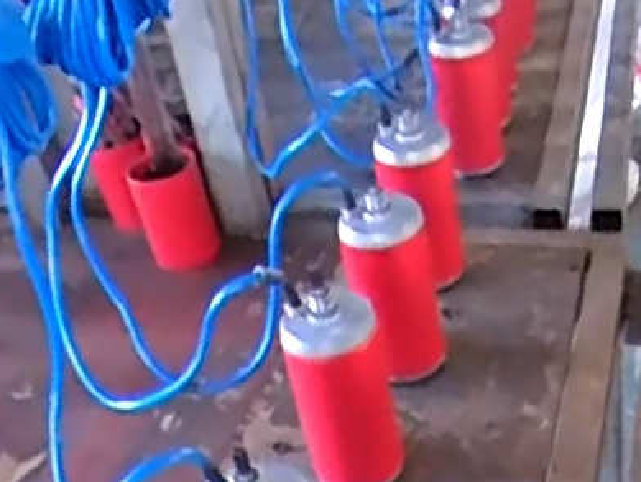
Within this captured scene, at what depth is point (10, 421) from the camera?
1039 millimetres

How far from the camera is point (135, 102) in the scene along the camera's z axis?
112.9 centimetres

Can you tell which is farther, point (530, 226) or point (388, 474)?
point (530, 226)

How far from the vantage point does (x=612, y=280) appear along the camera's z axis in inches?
41.93

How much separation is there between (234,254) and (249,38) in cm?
23.8

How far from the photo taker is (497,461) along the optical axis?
2.862ft

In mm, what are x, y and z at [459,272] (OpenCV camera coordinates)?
(144, 32, 1071)

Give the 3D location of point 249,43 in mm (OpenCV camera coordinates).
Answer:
(-75, -209, 1119)

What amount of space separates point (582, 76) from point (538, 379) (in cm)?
62.1

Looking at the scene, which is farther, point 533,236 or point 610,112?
point 610,112

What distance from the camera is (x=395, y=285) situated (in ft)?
3.186

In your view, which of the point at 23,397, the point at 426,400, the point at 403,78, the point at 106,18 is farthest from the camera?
the point at 403,78

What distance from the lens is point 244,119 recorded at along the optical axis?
45.30 inches

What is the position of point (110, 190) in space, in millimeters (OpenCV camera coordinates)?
(-241, -58, 1223)

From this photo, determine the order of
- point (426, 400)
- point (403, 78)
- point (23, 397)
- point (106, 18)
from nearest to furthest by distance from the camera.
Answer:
1. point (106, 18)
2. point (426, 400)
3. point (23, 397)
4. point (403, 78)

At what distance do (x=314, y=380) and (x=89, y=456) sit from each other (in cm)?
25.3

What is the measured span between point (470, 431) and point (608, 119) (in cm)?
59.3

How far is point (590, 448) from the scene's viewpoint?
84.6 cm

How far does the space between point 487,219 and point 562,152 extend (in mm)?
115

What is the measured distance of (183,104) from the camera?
3.685ft

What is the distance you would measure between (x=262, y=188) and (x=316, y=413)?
0.404 meters

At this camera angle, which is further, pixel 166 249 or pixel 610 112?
pixel 610 112

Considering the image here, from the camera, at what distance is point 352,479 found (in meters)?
0.850
